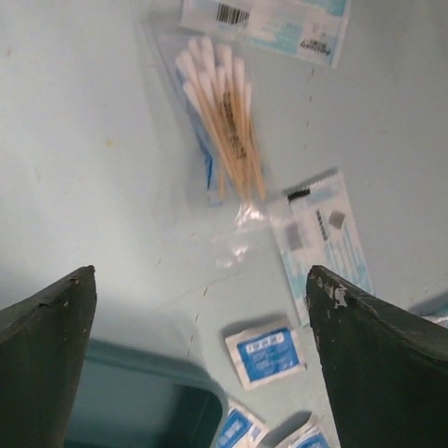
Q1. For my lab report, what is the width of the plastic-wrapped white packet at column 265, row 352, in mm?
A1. 47 mm

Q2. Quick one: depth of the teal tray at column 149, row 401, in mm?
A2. 272 mm

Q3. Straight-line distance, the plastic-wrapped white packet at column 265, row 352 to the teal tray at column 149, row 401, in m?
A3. 0.086 m

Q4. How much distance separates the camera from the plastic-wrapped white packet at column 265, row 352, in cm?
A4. 28.3 cm

